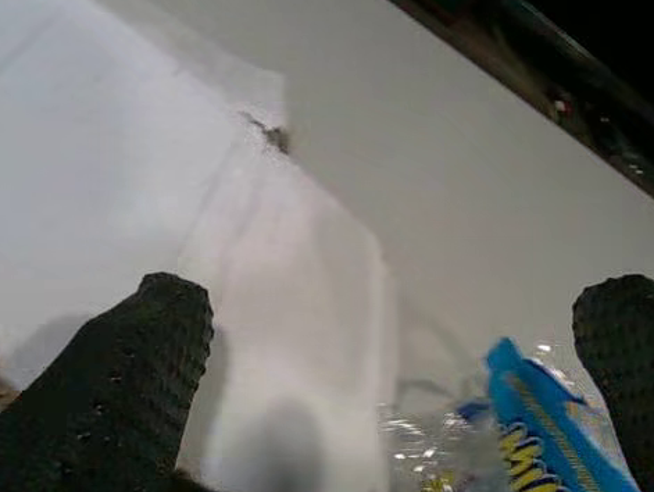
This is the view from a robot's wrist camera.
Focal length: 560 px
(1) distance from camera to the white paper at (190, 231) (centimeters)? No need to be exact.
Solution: 15
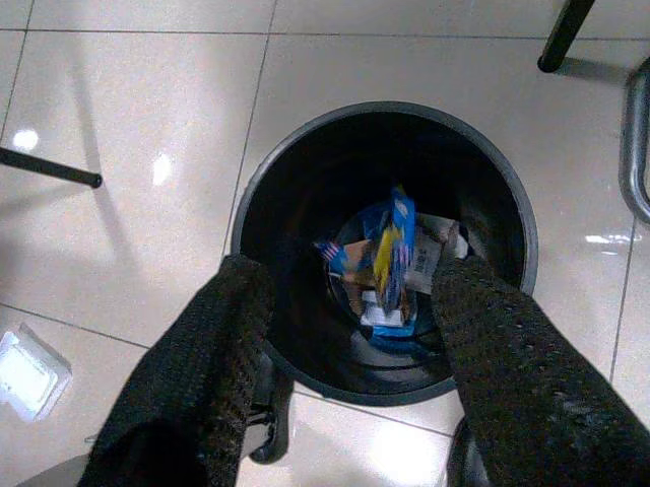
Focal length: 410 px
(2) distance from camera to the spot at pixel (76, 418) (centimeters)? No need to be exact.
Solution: 70
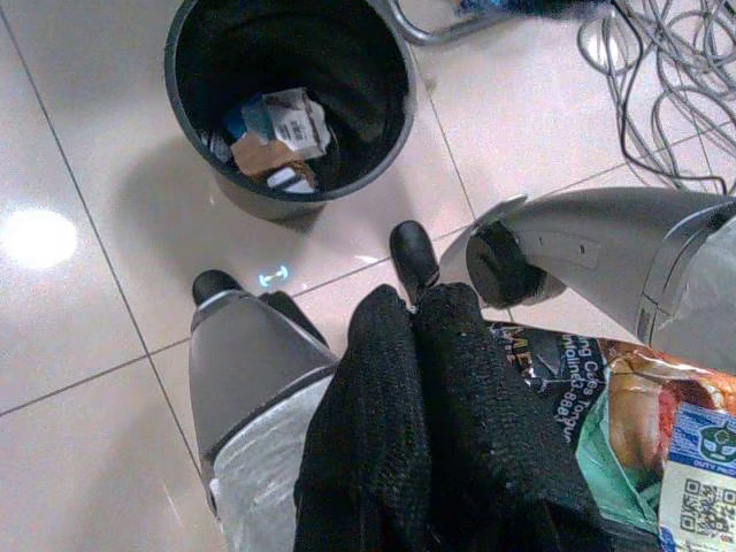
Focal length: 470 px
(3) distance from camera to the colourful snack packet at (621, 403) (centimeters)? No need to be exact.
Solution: 9
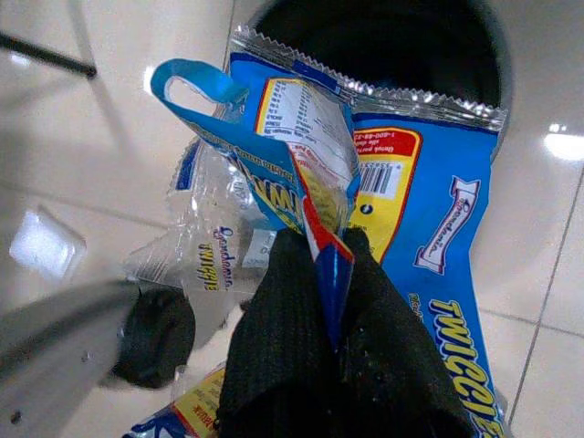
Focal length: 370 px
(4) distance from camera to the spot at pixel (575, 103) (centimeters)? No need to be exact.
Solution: 50
